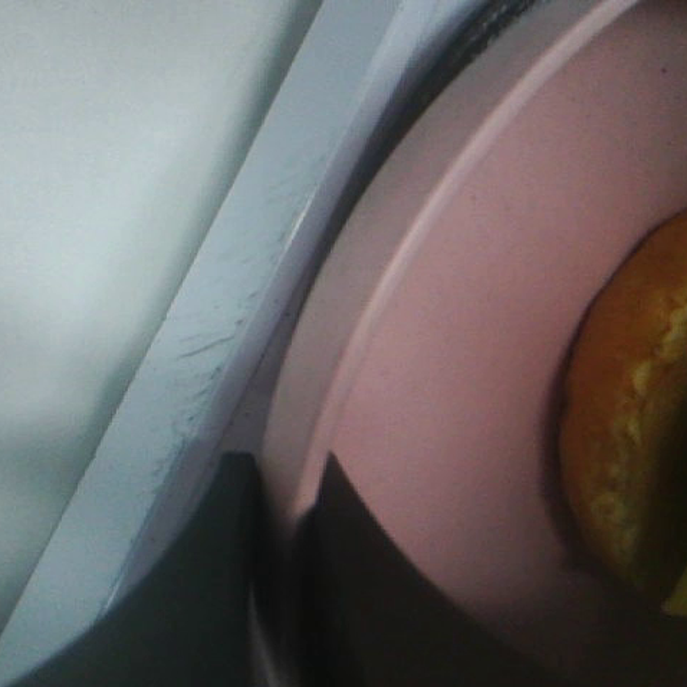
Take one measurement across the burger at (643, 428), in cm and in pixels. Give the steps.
True size ≈ 6.7 cm
Opposite edges: (643, 242), (643, 597)
Apparent size = 597 - 242 = 355 px
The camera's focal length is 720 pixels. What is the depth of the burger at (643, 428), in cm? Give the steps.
Depth = focal length * true size / apparent size = 720 * 6.7 / 355 = 13.6 cm
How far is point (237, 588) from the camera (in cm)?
7.9
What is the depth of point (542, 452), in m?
0.14
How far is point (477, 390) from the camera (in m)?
0.13
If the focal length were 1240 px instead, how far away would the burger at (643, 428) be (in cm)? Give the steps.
Depth = focal length * true size / apparent size = 1240 * 6.7 / 355 = 23.4 cm
